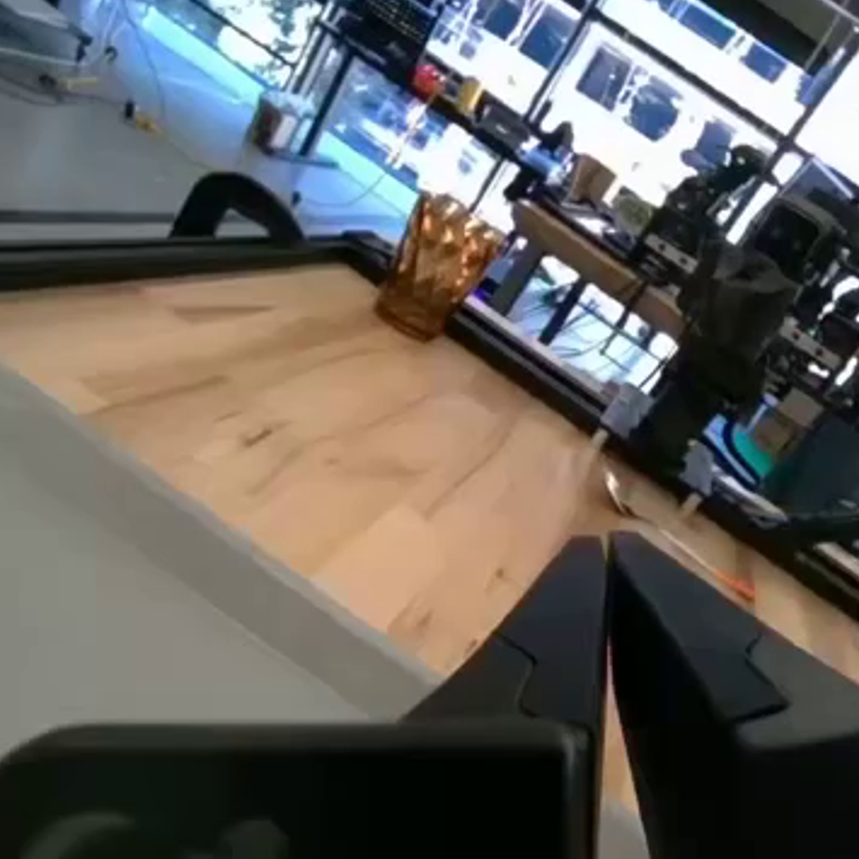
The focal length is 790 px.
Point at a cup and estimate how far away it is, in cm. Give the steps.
Location: (434, 262)
Endpoints: (397, 249), (473, 287)
Apparent size = √((473 - 397)² + (287 - 249)²) = 85 px
Real size ≈ 7.6 cm
Depth = focal length · real size / apparent size = 790 · 7.6 / 85 = 70.6 cm
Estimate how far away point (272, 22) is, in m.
4.064
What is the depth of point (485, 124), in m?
3.811
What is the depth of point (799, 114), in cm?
353.4
